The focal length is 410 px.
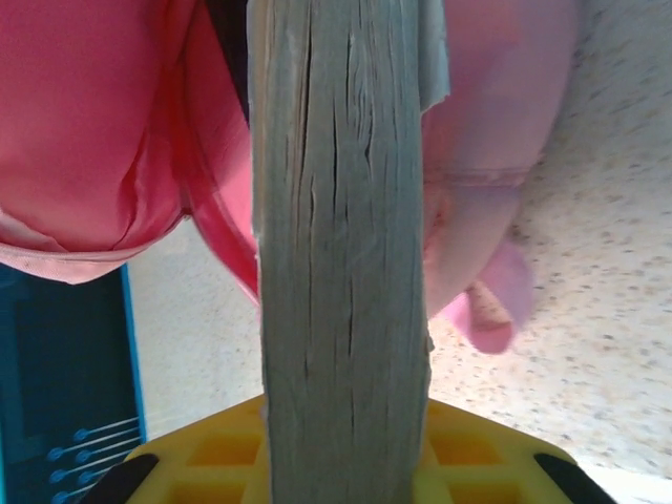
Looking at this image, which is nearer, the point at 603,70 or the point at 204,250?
the point at 603,70

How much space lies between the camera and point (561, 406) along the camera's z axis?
0.677 feet

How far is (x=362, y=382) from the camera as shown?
0.057m

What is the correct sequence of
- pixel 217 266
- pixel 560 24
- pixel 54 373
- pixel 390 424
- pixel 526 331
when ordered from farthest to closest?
1. pixel 54 373
2. pixel 217 266
3. pixel 526 331
4. pixel 560 24
5. pixel 390 424

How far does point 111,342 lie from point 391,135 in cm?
87.2

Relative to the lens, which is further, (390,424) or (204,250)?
(204,250)

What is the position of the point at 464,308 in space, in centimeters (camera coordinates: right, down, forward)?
(7.4, 3.0, 23.8)

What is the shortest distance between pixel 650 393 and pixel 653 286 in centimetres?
4.7

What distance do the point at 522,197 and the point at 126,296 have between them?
0.767 metres

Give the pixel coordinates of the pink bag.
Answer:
[95, 137]

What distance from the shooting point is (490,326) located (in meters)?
0.230

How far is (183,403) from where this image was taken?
1.923ft

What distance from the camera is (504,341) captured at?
0.740ft

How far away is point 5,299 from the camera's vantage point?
0.697m

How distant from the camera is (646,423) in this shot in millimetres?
180

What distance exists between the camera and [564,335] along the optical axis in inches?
8.02

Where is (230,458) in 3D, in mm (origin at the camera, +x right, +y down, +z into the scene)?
(-18, 35, 70)

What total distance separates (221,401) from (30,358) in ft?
1.456
